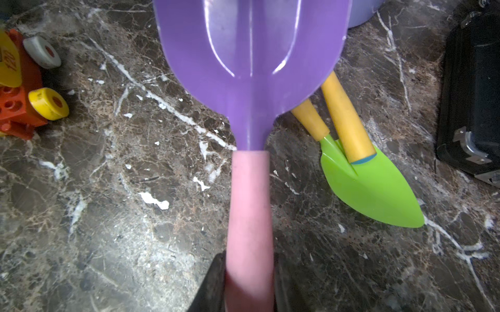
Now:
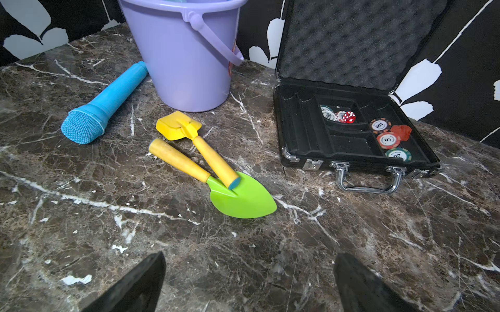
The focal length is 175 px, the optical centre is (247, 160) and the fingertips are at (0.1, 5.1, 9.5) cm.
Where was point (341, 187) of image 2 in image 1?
out of view
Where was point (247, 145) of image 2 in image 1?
[385, 104]
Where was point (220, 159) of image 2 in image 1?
[355, 117]
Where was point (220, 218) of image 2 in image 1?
[327, 198]
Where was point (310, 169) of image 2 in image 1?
[488, 181]
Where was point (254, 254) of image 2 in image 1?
[363, 268]
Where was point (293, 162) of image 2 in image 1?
[469, 161]
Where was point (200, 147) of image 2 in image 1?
[330, 87]
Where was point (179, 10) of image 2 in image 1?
out of view
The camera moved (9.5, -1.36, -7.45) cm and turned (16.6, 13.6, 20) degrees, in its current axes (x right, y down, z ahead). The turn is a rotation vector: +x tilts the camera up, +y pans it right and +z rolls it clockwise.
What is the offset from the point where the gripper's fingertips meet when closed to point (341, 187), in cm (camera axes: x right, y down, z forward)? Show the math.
Same point in image 1: out of view, so can't triangulate
Depth ≈ 29.7 cm
Right of the camera ≈ 15.9 cm
Down from the camera ≈ 4.3 cm
From the fingertips = (right, down, depth) - fingertips = (15.9, 4.3, 29.7) - (0.1, 5.1, 9.5) = (15.8, -0.8, 20.2) cm
Would closing now pinch that exact spot? no
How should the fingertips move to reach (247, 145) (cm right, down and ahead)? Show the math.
Same point in image 1: (385, 104)
Lens distortion: small
Corrected for the turn = (385, 104) rotated by (-16.6, -13.6, -20) degrees = (308, 130)
Shift in x = 308 - 247 = 61 px
Pixels from centre = 308 - 247 = 61 px
Depth = (focal length * move right - pixels from centre * move ahead) / shift = (175 * 9.5 - 61 * (-7.45)) / 61 = (1662.5 - (-454.45)) / 61 = 2116.95 / 61 = 34.7 cm
Right of the camera ≈ -0.1 cm
Down from the camera ≈ -2.7 cm
From the fingertips = (right, down, depth) - fingertips = (-0.1, -2.7, 34.7) - (0.1, 5.1, 9.5) = (-0.2, -7.8, 25.2) cm
Would closing now pinch that exact spot? no
